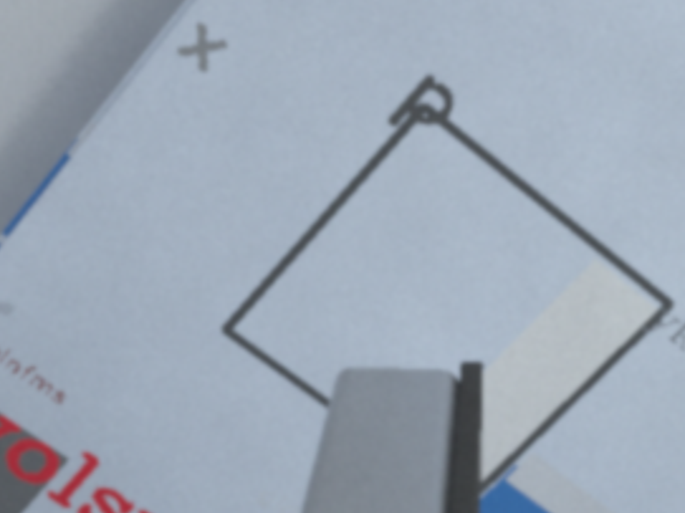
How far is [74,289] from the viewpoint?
0.184 meters

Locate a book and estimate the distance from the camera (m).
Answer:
(655, 160), 0.167 m

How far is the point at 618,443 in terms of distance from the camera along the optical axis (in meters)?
0.185

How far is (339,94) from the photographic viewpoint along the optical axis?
0.550 ft

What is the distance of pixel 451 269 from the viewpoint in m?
0.176

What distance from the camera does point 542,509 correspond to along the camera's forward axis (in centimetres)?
19.1

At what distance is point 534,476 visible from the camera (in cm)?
18.9

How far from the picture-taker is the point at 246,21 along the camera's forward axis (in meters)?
0.165
